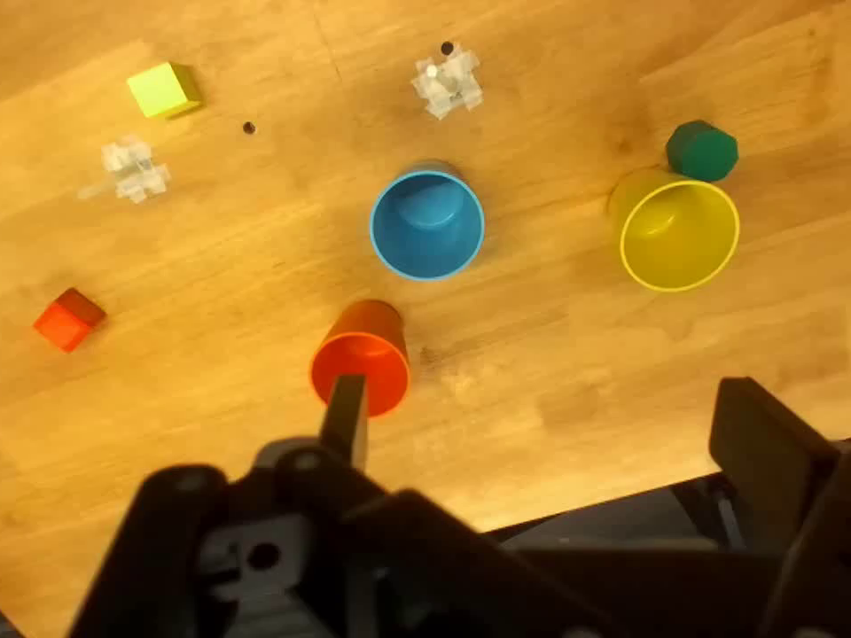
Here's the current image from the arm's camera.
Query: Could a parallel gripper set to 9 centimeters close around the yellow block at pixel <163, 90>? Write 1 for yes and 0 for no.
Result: 1
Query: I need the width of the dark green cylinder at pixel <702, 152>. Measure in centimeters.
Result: 5.1
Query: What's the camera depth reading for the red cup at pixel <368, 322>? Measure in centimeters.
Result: 49.8
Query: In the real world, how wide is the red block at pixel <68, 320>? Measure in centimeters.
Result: 4.7
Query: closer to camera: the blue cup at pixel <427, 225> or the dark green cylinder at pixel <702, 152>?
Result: dark green cylinder
